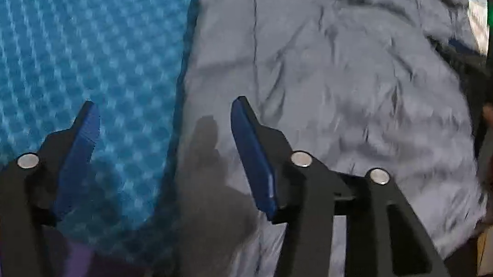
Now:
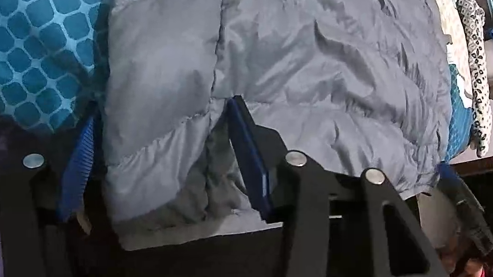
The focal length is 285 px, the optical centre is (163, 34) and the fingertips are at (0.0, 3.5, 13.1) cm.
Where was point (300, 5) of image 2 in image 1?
[328, 129]
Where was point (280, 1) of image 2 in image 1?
[311, 133]
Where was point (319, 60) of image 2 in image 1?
[343, 162]
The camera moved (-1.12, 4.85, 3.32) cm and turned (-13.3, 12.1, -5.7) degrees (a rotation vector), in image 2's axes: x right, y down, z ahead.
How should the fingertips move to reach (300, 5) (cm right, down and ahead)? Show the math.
In image 1: (328, 129)
Lens distortion: too large to triangulate
Depth ≈ 14.5 cm
Right of the camera ≈ 7.6 cm
Down from the camera ≈ -1.6 cm
From the fingertips = (right, down, depth) - fingertips = (7.6, -1.6, 14.5) - (0.0, 3.5, 13.1) = (7.6, -5.1, 1.4) cm
Between the fingers? no
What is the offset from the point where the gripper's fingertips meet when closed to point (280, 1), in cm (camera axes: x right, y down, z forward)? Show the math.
In image 1: (311, 133)
Lens distortion: too large to triangulate
Depth ≈ 13.8 cm
Right of the camera ≈ 6.1 cm
Down from the camera ≈ -1.7 cm
From the fingertips = (right, down, depth) - fingertips = (6.1, -1.7, 13.8) - (0.0, 3.5, 13.1) = (6.1, -5.2, 0.7) cm
Between the fingers? no
